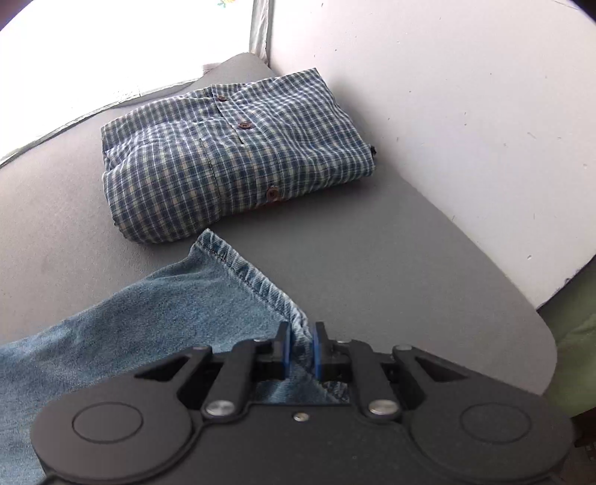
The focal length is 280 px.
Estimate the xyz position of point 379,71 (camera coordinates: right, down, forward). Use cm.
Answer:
(9.2, -22.8, 27.5)

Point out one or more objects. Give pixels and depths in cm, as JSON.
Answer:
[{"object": "white wall", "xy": [465, 130], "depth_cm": 21.3}, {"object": "folded blue plaid shirt", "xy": [238, 157], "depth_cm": 22.5}]

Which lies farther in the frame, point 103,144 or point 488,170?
point 103,144

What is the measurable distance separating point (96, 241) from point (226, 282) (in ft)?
0.566

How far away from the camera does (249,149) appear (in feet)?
0.764

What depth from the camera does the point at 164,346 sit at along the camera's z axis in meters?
0.155

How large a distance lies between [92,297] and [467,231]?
369 mm

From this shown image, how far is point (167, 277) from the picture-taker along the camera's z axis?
0.599 ft

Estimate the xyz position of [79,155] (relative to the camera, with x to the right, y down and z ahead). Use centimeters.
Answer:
(-37.3, -17.3, 32.6)

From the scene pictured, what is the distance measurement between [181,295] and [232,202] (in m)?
0.100

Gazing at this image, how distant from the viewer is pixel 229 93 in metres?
0.314

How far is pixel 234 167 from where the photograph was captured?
8.80 inches

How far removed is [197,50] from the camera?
0.459 m

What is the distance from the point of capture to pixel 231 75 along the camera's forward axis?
46.1 centimetres

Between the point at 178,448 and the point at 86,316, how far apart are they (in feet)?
0.545

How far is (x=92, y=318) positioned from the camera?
0.482 ft

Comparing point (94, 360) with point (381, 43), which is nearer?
point (94, 360)

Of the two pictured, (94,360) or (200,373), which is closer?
(200,373)
